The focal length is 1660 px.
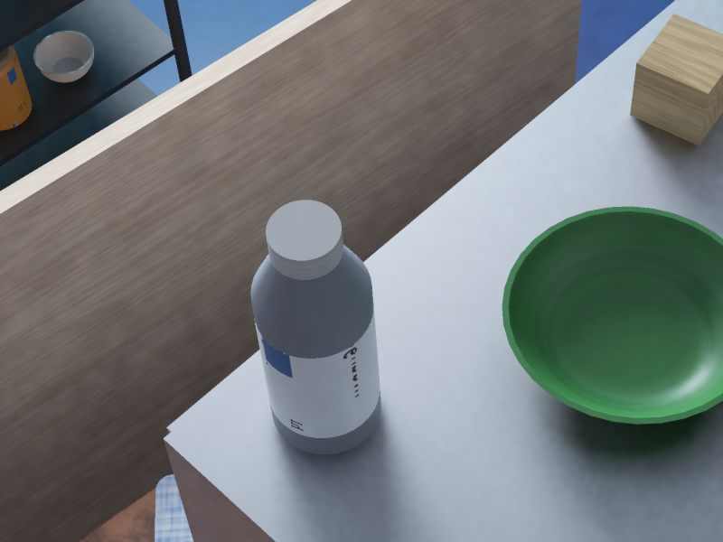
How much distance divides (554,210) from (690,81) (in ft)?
0.300

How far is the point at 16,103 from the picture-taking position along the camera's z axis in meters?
2.220

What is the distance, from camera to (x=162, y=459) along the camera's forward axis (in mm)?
1784

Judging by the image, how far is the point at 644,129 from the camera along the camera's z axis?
852 mm

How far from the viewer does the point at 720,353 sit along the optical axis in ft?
2.497

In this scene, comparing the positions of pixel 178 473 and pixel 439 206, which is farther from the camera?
pixel 439 206

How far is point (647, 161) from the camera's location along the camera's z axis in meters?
0.840

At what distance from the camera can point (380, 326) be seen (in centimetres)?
79.0

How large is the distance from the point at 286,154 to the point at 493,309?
796mm

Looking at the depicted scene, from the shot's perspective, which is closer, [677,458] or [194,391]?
[677,458]

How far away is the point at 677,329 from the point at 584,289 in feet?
0.156

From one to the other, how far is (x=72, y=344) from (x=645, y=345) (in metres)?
0.867

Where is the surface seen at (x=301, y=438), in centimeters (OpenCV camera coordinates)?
(-2.7, 7.5, 74.4)

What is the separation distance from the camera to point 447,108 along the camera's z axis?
170.1 cm

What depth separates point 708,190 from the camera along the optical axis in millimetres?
828

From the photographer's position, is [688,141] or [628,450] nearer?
[628,450]

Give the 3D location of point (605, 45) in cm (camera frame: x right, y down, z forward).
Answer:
(37.3, -34.6, 255.2)

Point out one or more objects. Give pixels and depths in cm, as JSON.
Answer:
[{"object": "block", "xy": [680, 80], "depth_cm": 81.8}]
